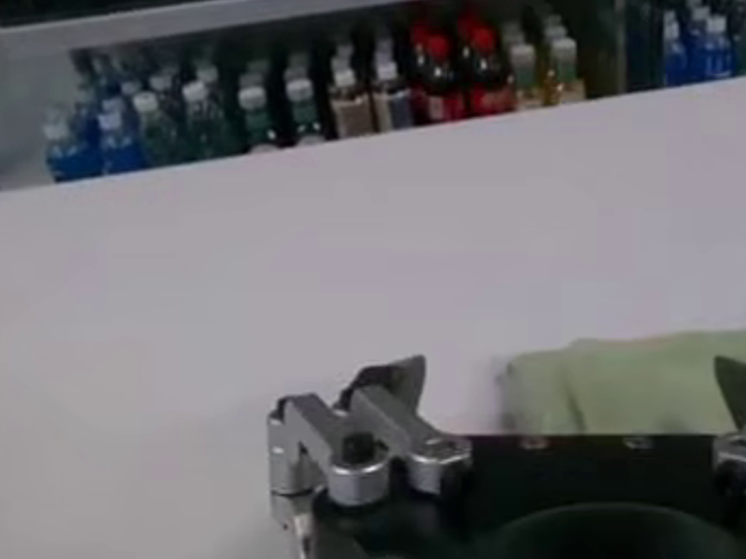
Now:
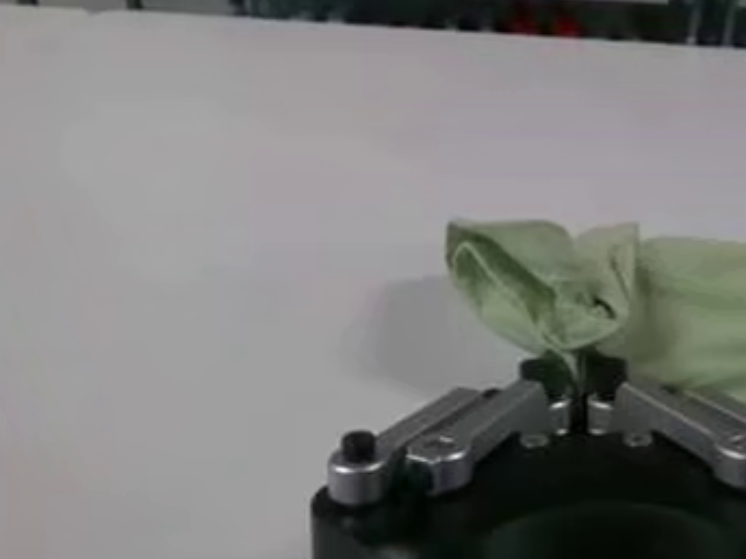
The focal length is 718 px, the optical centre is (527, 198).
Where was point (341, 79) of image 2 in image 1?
[214, 286]
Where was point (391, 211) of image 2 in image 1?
out of view
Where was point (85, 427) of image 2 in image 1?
out of view
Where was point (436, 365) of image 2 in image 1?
out of view
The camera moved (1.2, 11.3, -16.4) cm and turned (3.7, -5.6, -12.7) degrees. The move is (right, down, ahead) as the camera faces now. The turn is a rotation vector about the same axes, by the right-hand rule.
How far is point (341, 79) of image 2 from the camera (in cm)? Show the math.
Match in image 1: (214, 286)
Lens distortion: small
Without the rotation = (214, 286) rotated by (-3.7, 5.6, 12.7) degrees = (276, 267)
Parallax in y = 267 - 79 = 188 px
Pixels from centre = 267 - 198 = 69 px
Depth = (focal length * move down - pixels from centre * move ahead) / parallax = (718 * 11.3 - 69 * (-16.4)) / 188 = (8113.4 - (-1131.6)) / 188 = 9245 / 188 = 49.2 cm
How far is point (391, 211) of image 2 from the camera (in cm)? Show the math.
Match in image 1: out of view, so can't triangulate
Estimated depth ~ 34.5 cm
